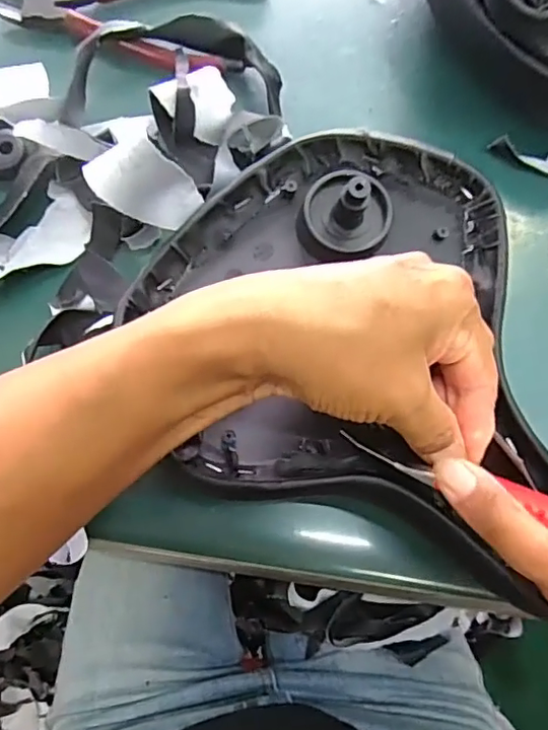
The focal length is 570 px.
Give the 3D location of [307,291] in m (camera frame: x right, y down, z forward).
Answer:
(0.010, -0.023, 0.189)

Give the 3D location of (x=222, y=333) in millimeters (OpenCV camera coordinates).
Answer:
(-17, -9, 180)

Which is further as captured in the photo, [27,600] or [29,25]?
[27,600]

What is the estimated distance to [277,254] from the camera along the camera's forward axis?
0.286m

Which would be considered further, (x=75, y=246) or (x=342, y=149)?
(x=75, y=246)

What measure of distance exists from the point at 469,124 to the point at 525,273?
9.2 cm

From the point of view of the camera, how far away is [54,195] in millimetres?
324

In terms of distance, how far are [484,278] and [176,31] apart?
0.742 ft

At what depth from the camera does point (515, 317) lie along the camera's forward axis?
0.335 meters

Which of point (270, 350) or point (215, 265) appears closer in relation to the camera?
point (270, 350)

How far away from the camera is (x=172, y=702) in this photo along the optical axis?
37.2 cm

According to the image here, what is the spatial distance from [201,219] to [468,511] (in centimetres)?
17.6

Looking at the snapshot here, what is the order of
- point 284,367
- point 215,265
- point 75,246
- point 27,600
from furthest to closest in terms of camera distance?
point 27,600 > point 75,246 > point 215,265 > point 284,367

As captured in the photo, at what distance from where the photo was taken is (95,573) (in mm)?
424

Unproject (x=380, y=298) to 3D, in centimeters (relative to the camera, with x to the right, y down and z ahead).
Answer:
(3.4, -2.1, 19.6)

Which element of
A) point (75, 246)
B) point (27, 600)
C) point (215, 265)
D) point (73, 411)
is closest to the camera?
point (73, 411)

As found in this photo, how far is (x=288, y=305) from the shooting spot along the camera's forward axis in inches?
7.28

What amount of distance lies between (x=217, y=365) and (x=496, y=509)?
4.37 inches

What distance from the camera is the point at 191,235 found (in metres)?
0.282

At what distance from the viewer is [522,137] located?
35.2cm

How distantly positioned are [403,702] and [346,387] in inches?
12.46

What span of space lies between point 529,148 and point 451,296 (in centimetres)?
19.1

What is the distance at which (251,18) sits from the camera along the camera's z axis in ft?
1.189
